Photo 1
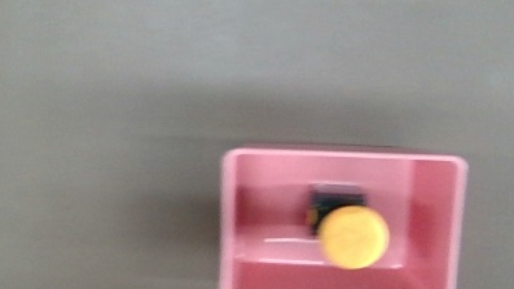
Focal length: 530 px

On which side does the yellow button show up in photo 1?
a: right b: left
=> a
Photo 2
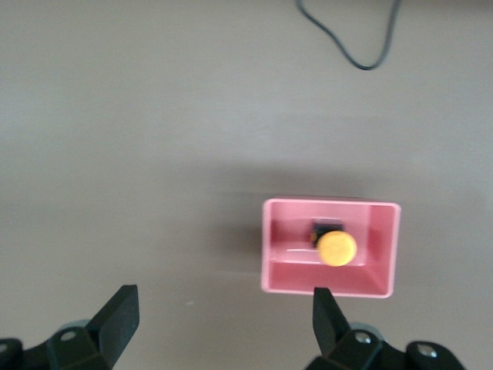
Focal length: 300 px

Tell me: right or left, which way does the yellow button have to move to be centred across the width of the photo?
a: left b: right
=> a
